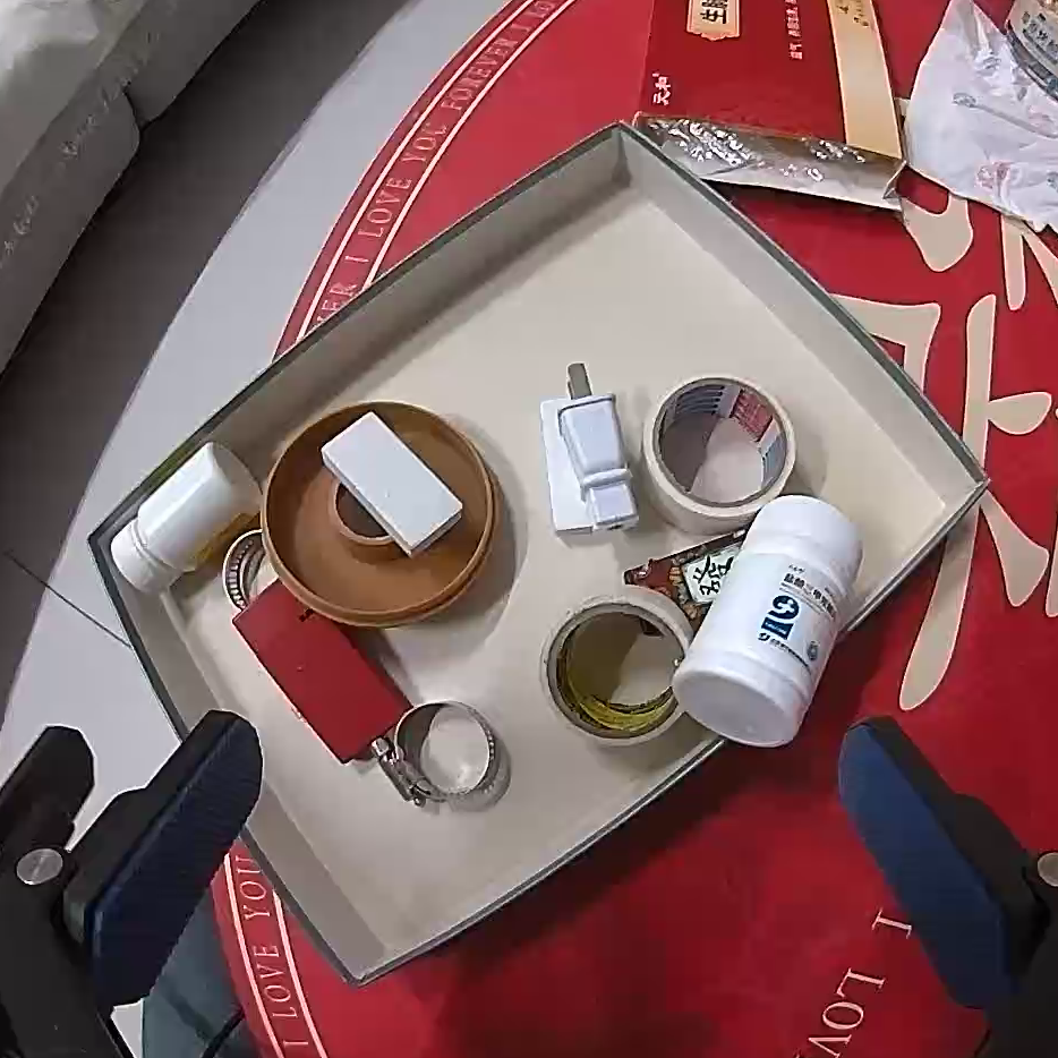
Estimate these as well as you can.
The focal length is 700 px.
> Sliding the tape roll away from the white block @ (393,480)? Push it right or left, as the camera sees it?
right
> In this photo, which way should my eyes move to go from the white plug to the white block @ (393,480), right or left?
left
> Drawing a vertical line through the large white bottle @ (778,639), how many of the white plug and the large white bottle @ (778,639) lie strictly to its right in the picture: one or none?
none
> Suppose the photo fades out column by column, beginning on the left. Is the red gift box @ (767,16) gone before the middle of the picture?
no
